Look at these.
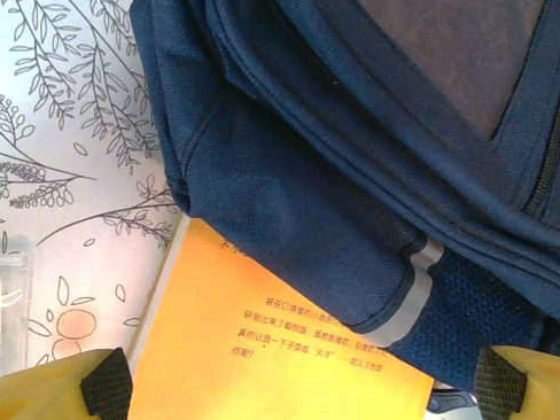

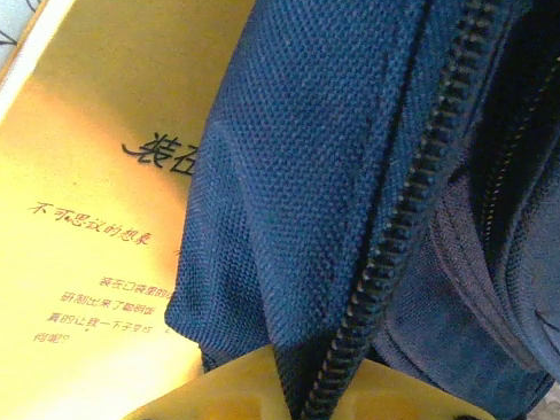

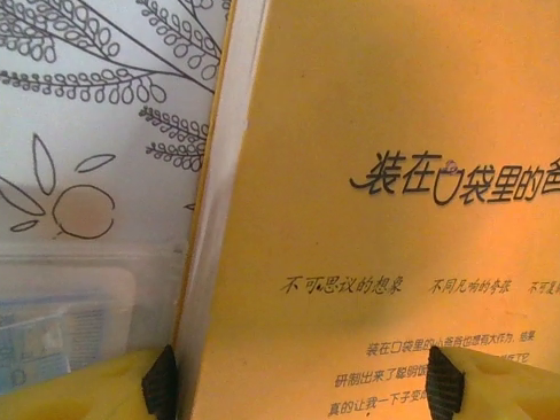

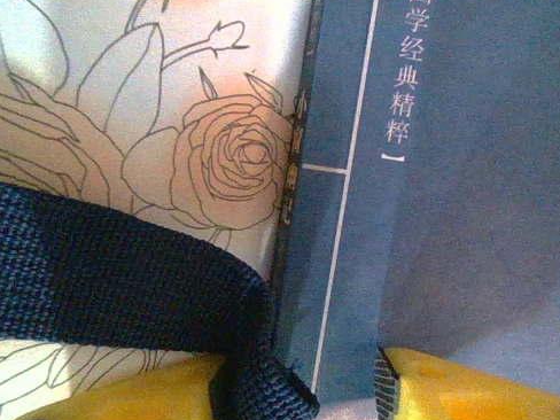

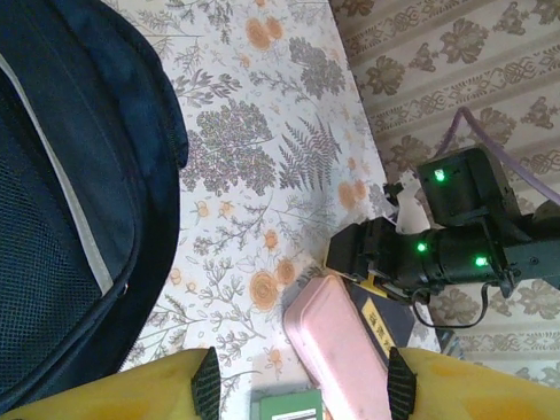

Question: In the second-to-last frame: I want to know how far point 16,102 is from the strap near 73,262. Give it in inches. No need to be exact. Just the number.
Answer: 1

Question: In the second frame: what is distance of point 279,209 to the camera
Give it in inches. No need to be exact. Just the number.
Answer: 3

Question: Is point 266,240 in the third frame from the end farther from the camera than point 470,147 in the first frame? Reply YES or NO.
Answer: NO

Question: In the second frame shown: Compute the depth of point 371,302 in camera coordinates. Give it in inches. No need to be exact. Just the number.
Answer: 2

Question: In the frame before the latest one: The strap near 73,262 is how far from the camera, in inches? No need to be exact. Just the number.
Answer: 3

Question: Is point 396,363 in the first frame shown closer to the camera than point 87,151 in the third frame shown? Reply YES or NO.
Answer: NO

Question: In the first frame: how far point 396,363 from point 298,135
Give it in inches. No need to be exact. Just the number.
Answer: 5

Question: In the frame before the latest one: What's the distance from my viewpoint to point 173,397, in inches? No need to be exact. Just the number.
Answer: 3

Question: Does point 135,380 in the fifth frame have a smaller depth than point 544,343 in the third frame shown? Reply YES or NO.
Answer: YES

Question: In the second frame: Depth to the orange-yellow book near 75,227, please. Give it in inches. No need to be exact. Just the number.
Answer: 5

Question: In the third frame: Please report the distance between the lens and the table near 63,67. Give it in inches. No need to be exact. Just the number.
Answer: 3

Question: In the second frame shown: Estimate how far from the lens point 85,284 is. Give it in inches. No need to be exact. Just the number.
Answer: 5

